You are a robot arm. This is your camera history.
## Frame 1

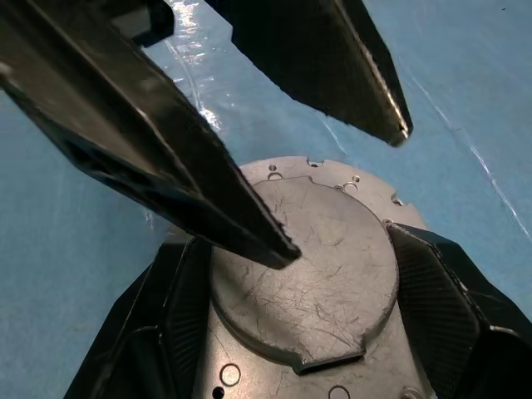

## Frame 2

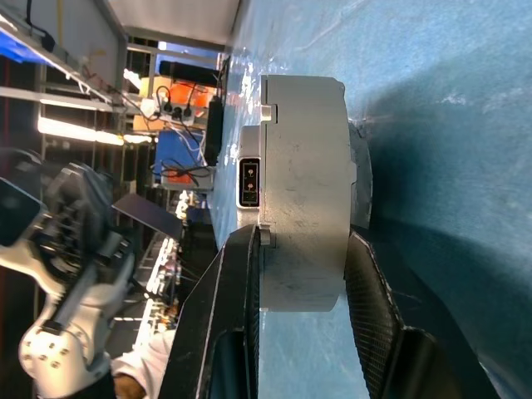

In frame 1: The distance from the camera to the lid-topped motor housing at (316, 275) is 8 cm.
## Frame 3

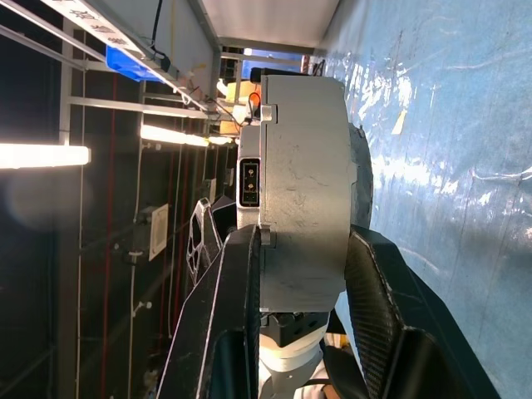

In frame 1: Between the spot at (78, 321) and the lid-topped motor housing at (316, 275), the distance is 10 cm.
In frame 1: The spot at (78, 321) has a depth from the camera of 12 cm.
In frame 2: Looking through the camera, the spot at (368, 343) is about 7 cm away.
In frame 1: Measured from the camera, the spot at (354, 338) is 7 cm away.
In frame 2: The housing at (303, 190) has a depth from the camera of 9 cm.
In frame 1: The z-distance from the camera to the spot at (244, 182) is 6 cm.
